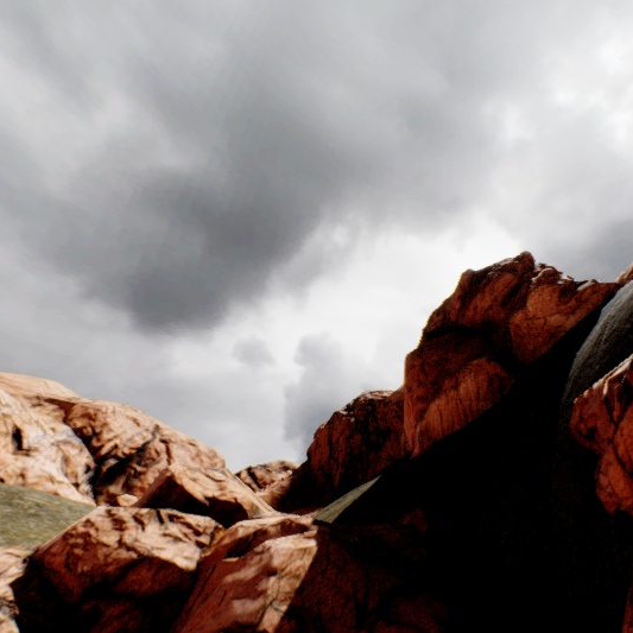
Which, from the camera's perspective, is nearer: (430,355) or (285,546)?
(285,546)

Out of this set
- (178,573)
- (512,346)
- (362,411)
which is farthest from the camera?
(362,411)

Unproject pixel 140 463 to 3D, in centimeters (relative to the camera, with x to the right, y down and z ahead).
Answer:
(-2672, 2275, 5772)

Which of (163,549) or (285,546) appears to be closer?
(285,546)

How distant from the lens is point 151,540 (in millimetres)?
14069

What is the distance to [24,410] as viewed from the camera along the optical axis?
46.4m

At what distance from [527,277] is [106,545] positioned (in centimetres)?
2164

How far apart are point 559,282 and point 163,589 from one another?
1921 centimetres

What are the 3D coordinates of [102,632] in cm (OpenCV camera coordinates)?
(-683, 1016, 1180)

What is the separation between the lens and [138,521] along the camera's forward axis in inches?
580

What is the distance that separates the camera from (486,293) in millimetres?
20220

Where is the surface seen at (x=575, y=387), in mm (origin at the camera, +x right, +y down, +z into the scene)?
(6694, 1873, 9454)

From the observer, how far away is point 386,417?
125ft

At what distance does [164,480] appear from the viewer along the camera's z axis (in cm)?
1766

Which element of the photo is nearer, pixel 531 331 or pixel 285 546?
pixel 285 546

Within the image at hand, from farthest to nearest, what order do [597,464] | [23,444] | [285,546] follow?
[23,444], [285,546], [597,464]

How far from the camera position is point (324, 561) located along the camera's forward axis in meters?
10.1

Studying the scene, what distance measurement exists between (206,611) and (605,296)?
17.1 meters

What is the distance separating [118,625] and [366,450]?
26904 millimetres

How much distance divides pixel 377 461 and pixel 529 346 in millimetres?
21726

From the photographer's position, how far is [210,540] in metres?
14.9

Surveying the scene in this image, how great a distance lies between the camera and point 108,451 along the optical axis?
52.9 metres

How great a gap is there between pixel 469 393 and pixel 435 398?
6.26 ft
